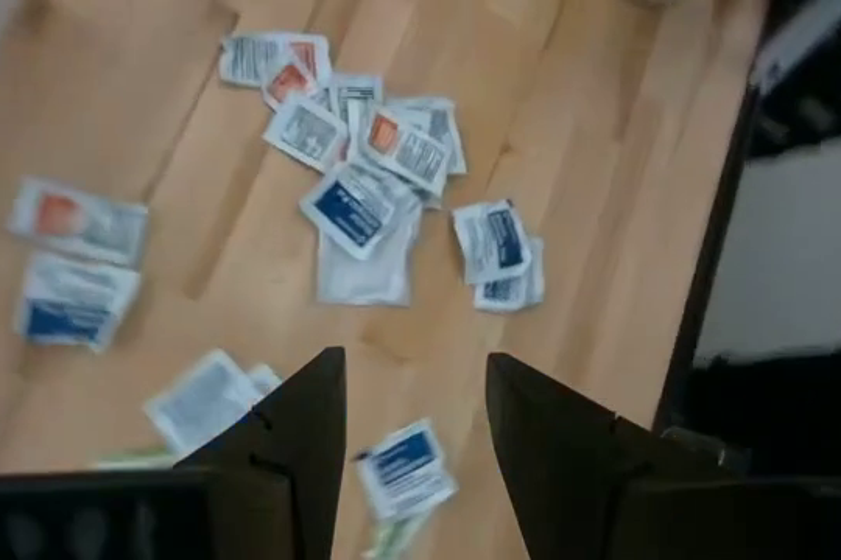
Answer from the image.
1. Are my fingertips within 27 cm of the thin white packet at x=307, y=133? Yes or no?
yes
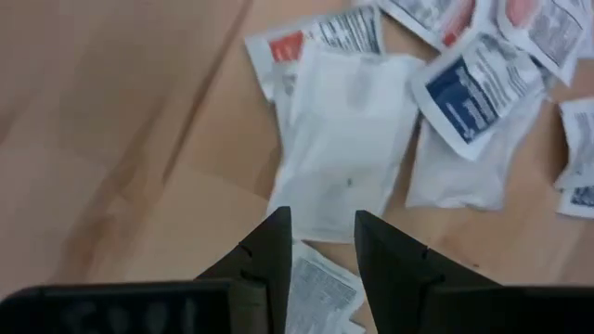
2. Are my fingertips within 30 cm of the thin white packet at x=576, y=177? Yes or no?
yes
